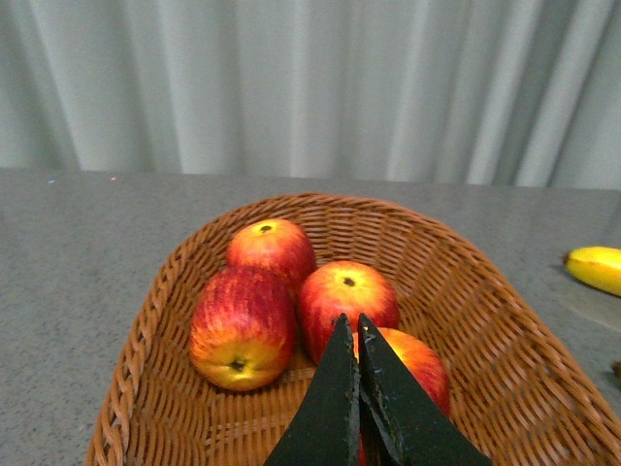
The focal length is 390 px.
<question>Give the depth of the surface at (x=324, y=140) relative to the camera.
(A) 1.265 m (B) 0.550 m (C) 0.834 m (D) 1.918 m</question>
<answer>B</answer>
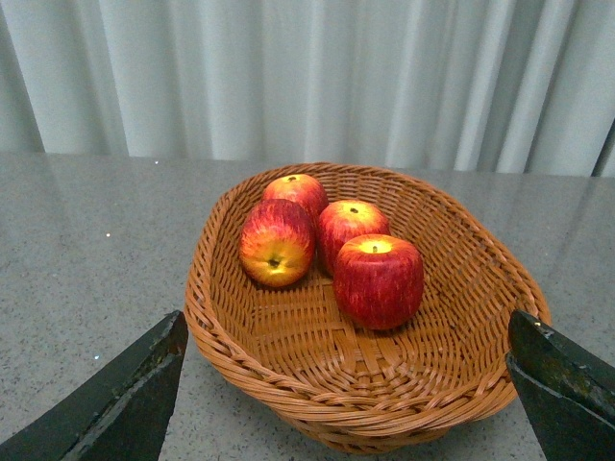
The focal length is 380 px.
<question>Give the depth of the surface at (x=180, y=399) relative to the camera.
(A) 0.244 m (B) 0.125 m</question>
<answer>A</answer>
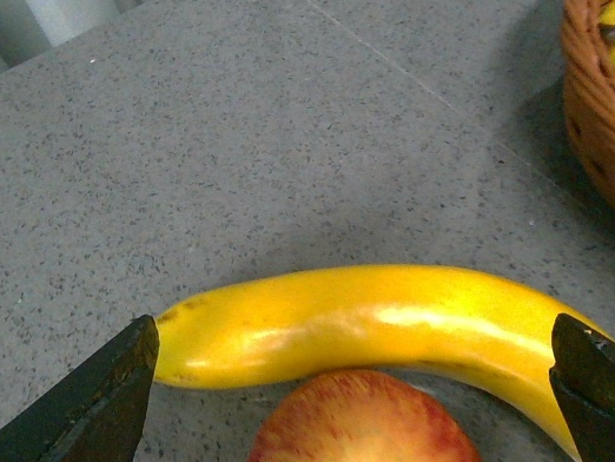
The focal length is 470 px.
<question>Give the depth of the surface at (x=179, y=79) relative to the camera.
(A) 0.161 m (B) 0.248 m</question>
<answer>B</answer>
